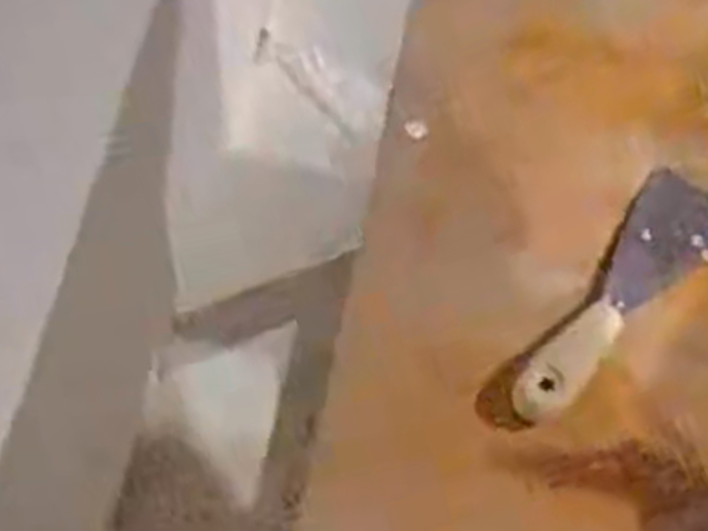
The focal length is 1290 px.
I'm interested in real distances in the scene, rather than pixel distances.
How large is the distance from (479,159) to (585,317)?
31.6cm

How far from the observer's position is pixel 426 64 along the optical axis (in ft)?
3.113

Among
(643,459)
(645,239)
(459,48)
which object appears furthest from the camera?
(459,48)

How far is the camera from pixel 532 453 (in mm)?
721

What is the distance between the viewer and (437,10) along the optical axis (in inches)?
36.56

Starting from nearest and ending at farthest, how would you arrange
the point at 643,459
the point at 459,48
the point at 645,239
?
the point at 643,459, the point at 645,239, the point at 459,48

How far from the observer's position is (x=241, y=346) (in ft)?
5.180

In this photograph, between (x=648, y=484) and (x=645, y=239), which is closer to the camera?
(x=648, y=484)

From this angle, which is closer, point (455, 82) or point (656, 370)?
point (656, 370)

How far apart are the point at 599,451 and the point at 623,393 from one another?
0.034 m

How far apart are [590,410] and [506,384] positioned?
0.050 metres

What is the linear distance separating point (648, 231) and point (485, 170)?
0.276m

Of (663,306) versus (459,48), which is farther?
(459,48)

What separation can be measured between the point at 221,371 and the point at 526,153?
0.710m

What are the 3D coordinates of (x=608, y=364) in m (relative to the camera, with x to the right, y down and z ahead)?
(0.139, 0.054, 0.717)

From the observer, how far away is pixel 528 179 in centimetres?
103.9

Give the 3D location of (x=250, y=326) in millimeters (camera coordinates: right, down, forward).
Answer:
(-126, 74, 1563)

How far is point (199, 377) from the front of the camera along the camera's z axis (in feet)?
5.182

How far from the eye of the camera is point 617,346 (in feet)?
2.385

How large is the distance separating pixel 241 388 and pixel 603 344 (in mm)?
909

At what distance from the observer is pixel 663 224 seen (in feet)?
2.588

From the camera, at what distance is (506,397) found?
2.376ft

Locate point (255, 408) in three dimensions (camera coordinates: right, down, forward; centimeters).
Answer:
(-12.2, 17.6, 159.0)
